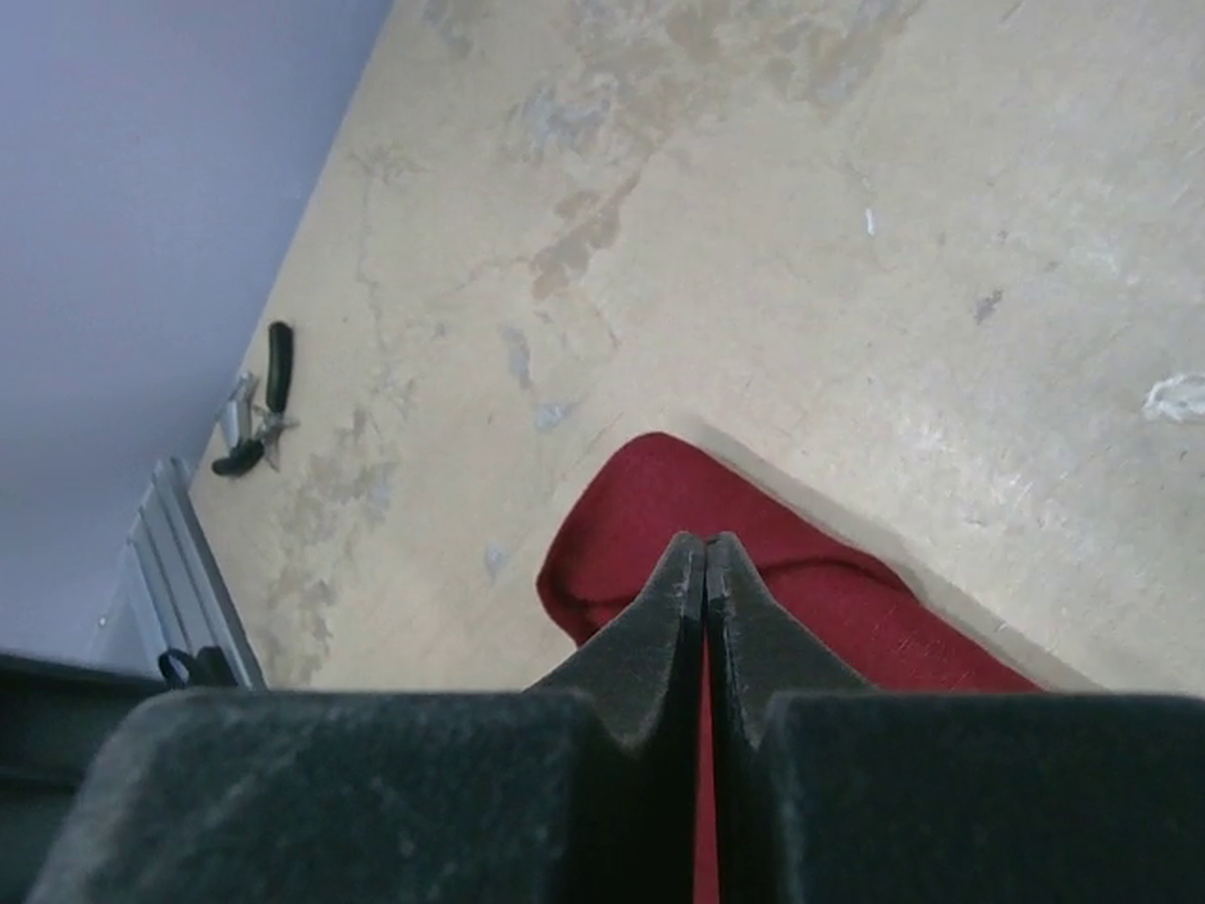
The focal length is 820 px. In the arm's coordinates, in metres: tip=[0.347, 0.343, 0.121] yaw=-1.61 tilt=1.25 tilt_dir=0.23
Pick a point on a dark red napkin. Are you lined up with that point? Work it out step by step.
Dark red napkin: at (661, 490)
Spot straight below the gripper: (951, 595)
Error right in the image ≈ -0.086 m
Error up in the image ≈ 0.038 m
Image right, in the arm's axes = (cos(yaw), sin(yaw)) = (cos(-1.61), sin(-1.61)) = (-0.039, -0.999)
Image up, in the arm's axes = (-sin(yaw), cos(yaw)) = (0.999, -0.039)
Move = error right × image right + error up × image up = -0.086 × (-0.039, -0.999) + 0.038 × (0.999, -0.039) = (0.041, 0.084) m
Goal = tip + move = (0.347, 0.343) + (0.041, 0.084) = (0.388, 0.427) m
Length of the move = √(0.041² + 0.084²) = 0.093 m
Lined up (within 0.02 m)? 0.093 ≥ 0.02, so no
